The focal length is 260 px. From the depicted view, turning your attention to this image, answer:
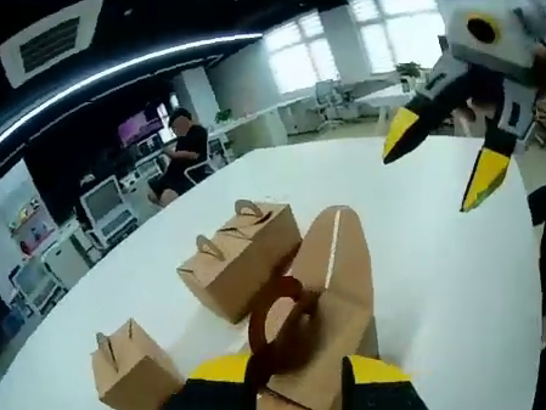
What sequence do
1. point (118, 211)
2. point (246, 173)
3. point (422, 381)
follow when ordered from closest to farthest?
1. point (422, 381)
2. point (246, 173)
3. point (118, 211)

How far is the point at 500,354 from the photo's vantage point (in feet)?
0.481

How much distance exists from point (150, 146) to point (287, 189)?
2.932m

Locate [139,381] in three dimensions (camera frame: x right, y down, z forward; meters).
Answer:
(-0.162, 0.196, 0.216)

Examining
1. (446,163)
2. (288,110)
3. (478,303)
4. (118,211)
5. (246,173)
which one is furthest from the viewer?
(288,110)

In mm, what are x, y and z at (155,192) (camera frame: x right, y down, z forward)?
(-1306, -165, 2643)

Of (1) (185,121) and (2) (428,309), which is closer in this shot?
(2) (428,309)

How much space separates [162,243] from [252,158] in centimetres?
61.8

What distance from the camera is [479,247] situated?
0.279 m

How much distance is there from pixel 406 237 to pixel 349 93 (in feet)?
15.117

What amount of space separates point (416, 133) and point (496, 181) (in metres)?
0.073

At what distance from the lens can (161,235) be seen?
2.500ft

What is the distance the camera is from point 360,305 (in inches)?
7.48

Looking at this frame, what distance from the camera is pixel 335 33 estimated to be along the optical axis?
3.820 meters

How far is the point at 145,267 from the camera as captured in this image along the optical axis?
0.616 meters

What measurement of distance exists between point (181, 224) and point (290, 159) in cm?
44.6

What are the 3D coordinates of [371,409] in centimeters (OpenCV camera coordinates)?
(2.9, 6.1, 5.6)

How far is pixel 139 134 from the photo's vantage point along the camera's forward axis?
278.6cm

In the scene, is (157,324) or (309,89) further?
(309,89)

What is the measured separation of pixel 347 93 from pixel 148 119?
3364 millimetres

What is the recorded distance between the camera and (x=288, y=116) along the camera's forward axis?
4.890 m

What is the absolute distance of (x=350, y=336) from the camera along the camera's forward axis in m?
0.169

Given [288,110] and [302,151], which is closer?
[302,151]
